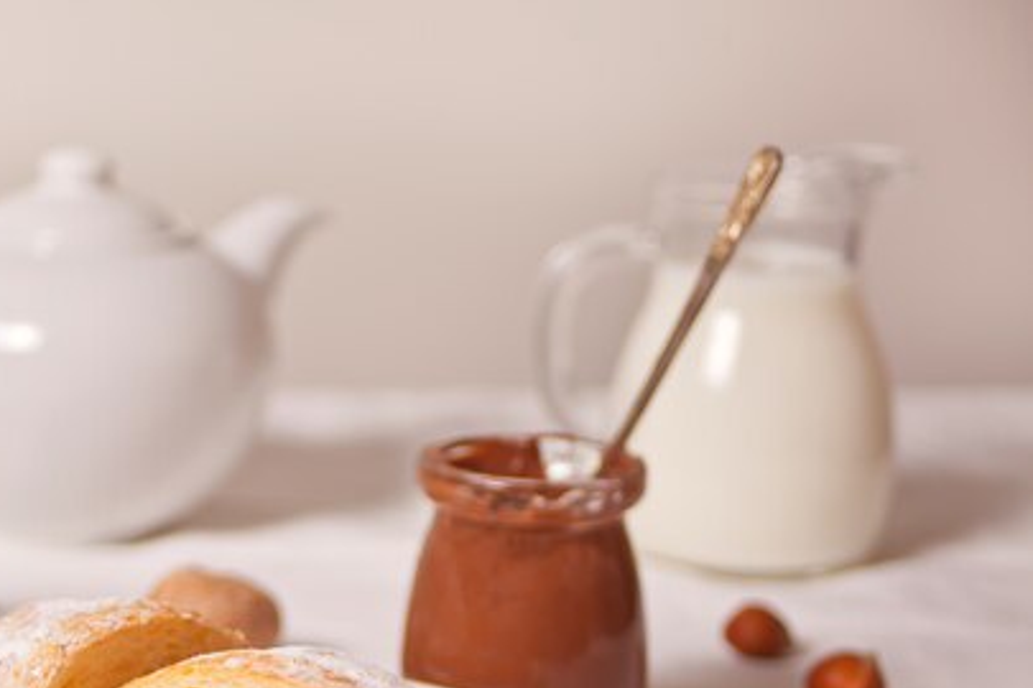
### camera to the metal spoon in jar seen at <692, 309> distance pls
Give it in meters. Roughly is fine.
0.69

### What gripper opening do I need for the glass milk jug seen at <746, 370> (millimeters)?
93

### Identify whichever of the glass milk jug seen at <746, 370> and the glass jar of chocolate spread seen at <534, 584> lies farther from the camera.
glass milk jug

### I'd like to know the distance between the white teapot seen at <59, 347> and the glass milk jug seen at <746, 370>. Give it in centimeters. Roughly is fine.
20

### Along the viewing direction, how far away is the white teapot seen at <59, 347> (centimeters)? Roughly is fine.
90

